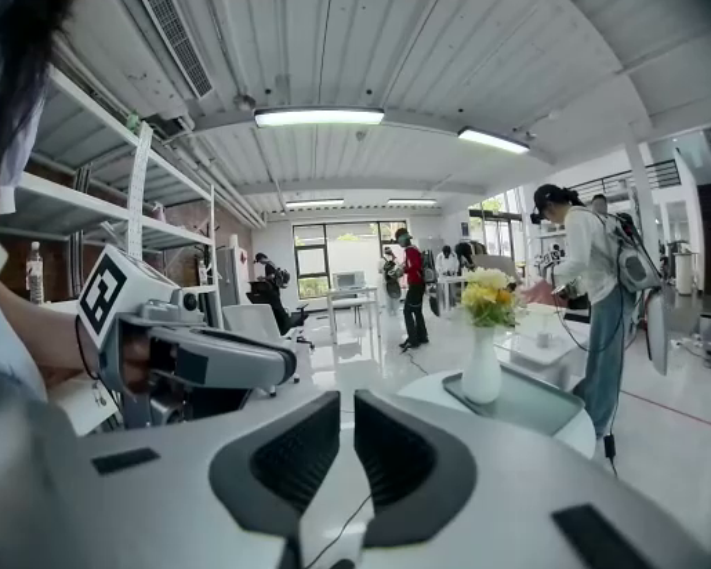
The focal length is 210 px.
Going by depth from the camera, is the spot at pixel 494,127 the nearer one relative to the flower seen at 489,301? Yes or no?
no
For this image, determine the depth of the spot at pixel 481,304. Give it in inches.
about 17.7 in
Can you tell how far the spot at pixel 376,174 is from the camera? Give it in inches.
about 145.5 in
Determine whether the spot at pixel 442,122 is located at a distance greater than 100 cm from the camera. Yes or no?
yes
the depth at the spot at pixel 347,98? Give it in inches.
about 70.1 in
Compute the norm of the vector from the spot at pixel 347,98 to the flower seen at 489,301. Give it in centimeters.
about 244.1 cm
